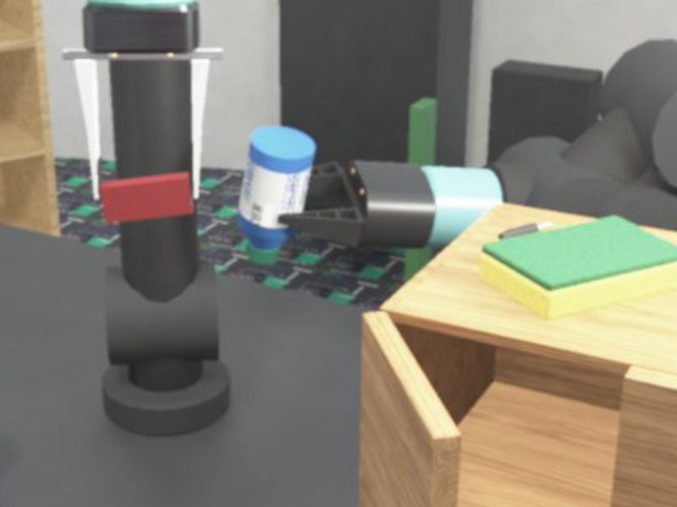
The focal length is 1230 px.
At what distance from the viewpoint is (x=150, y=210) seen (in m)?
0.789

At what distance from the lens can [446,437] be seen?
1.989 ft

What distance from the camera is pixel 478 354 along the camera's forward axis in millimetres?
907

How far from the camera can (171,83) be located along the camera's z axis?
1.053m

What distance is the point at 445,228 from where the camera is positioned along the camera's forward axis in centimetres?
107.8

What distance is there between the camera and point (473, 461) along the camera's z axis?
852 mm

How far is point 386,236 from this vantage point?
3.483ft

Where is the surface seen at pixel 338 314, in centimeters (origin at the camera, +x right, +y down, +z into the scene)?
(0.0, 6.9, 141.2)

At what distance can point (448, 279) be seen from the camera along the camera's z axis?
77.8cm

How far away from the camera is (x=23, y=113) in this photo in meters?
2.538

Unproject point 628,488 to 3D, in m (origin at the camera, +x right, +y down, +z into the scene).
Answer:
(0.158, 0.129, 0.688)

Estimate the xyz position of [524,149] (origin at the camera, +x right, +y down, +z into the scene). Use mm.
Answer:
(172, -97, 1156)
